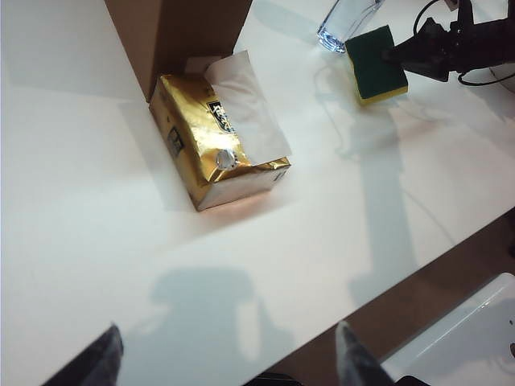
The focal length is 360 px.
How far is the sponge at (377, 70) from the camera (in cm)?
53.5
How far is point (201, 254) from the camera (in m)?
0.362
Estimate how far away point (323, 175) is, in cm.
47.7
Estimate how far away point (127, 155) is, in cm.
37.9
